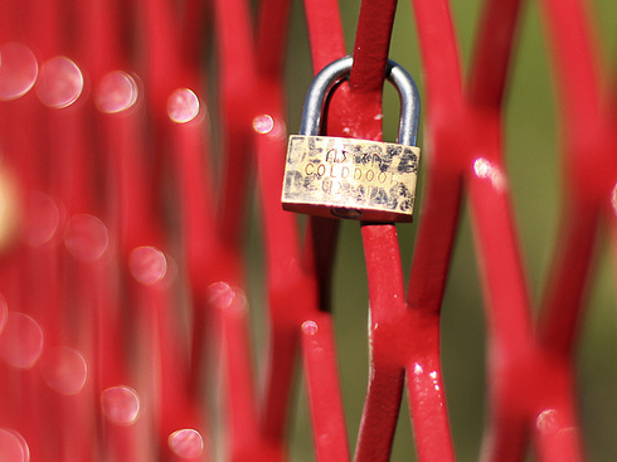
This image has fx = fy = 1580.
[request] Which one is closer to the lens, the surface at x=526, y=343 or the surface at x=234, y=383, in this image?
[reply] The surface at x=526, y=343, by the look of it.
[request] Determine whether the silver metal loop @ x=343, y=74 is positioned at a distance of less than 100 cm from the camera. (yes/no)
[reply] Yes
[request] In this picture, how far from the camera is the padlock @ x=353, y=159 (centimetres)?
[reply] I'd say 45.0 cm.
